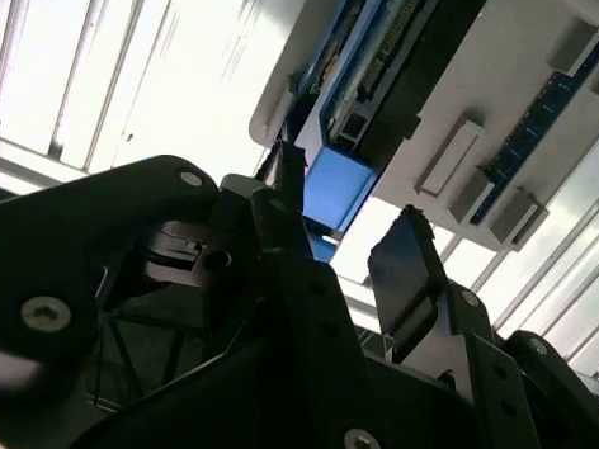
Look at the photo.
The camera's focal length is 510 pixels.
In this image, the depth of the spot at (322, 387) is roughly 68 mm.
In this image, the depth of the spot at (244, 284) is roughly 109 mm.
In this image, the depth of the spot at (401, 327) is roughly 129 mm.
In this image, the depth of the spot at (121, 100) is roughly 317 mm.
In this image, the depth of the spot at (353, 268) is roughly 380 mm.
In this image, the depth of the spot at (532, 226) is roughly 333 mm.
